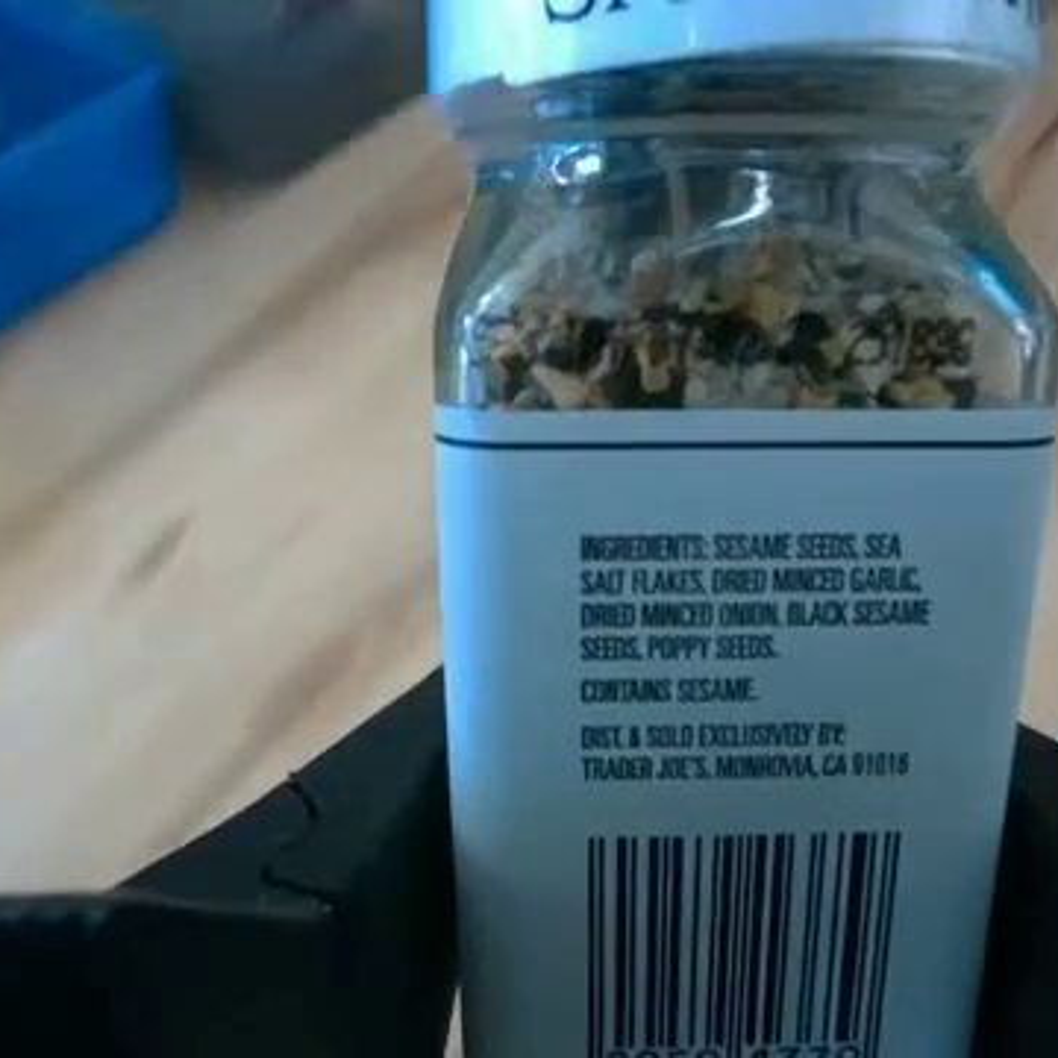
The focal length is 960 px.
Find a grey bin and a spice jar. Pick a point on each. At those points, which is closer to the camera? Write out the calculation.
Grey bin: pixel (307, 69), depth ≈ 34.2 cm
Spice jar: pixel (750, 327), depth ≈ 5.8 cm
Depths: 5.8 < 34.2
Answer: spice jar
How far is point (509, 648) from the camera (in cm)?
6.4
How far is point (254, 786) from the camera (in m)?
0.24
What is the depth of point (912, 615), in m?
0.06
